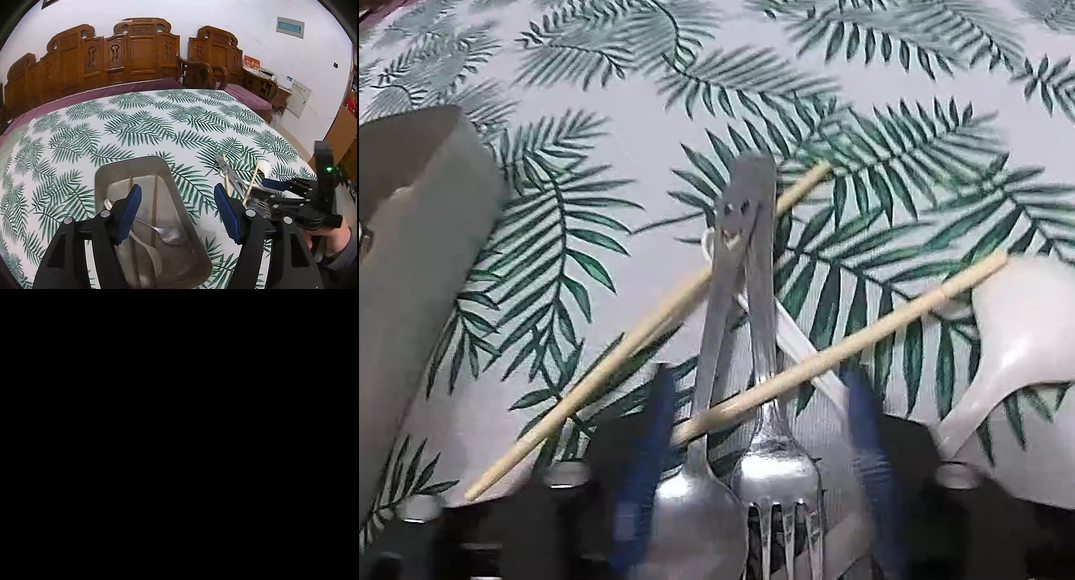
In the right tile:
Q1. At what distance from the camera does the steel spoon at pixel (684, 548) appear?
A1. 5.0 inches

Q2. At what distance from the camera does the spot at pixel (637, 247) appear?
A2. 8.2 inches

Q3. At what distance from the camera does the white ladle-shaped spoon at pixel (1027, 334) appear?
A3. 5.2 inches

Q4. At what distance from the camera does the fork at pixel (778, 490) appear?
A4. 5.6 inches

